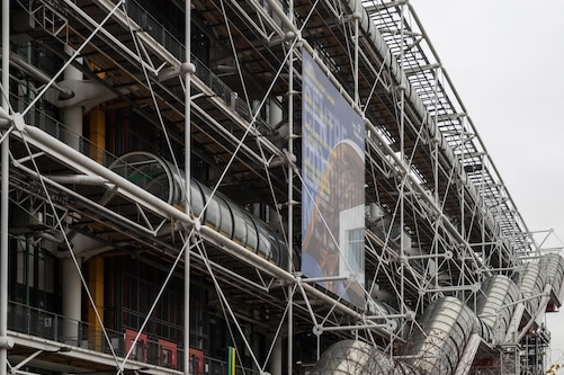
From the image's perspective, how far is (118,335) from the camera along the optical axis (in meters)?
26.4

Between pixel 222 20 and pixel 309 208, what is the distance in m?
5.31

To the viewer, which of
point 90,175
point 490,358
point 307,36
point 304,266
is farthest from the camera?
point 490,358

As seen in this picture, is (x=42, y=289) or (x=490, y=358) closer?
(x=42, y=289)

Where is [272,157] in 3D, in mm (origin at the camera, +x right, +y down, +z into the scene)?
(-231, -779, 31957)

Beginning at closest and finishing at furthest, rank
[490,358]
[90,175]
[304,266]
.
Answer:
[90,175] < [304,266] < [490,358]

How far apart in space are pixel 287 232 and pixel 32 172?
14.3 metres

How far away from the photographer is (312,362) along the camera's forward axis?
140 feet

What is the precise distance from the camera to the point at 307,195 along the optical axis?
31.4 m

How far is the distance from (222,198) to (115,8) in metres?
7.26

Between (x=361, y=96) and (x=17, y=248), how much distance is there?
68.1 feet

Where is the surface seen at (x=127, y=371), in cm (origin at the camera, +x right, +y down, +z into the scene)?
(-301, 359, 2431)

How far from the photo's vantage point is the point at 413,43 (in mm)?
47214

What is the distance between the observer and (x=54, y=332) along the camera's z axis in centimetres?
2253

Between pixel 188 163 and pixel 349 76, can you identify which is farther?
pixel 349 76

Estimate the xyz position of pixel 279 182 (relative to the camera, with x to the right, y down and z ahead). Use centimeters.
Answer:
(-6, -12, 3413)

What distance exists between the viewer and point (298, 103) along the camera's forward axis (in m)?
37.6

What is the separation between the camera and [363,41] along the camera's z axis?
39870 mm

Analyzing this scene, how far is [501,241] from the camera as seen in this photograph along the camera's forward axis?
60.6m

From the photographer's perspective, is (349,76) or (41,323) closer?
(41,323)

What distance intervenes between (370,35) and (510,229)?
3653cm

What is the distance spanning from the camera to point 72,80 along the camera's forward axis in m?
26.9

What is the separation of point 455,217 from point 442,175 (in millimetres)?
7105
